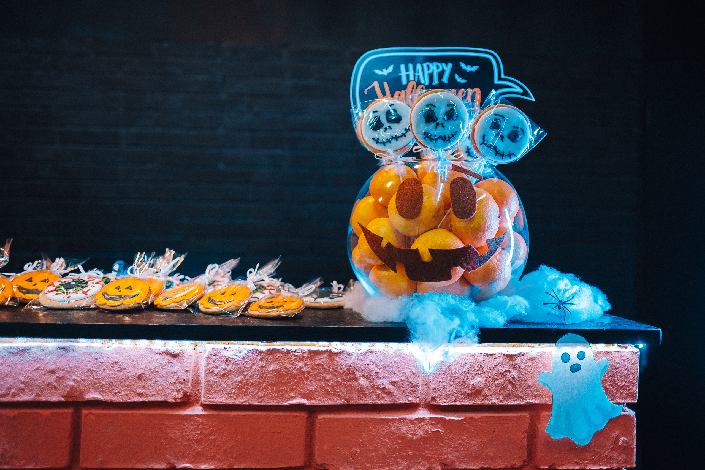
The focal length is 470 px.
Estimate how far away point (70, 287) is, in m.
0.659
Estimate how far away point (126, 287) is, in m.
0.638
